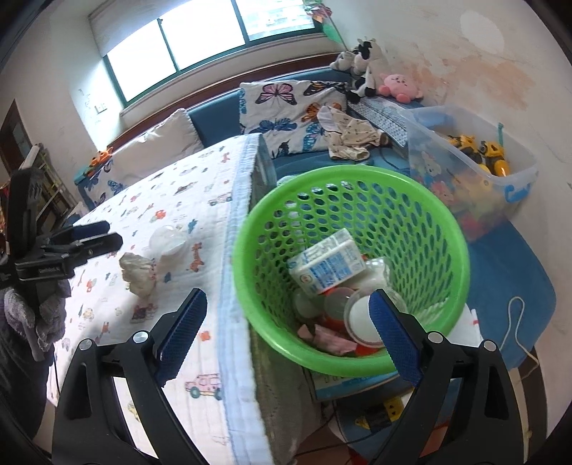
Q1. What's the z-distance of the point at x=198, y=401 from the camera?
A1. It's roughly 15.1 cm from the lens.

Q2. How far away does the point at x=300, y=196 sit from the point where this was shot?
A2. It's about 32.5 cm away.

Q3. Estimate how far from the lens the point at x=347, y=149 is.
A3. Somewhere near 89.9 cm.

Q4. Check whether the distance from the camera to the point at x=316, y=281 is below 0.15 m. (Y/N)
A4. N

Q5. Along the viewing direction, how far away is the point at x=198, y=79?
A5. Close to 146.4 cm.

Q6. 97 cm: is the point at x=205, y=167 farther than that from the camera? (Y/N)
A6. N

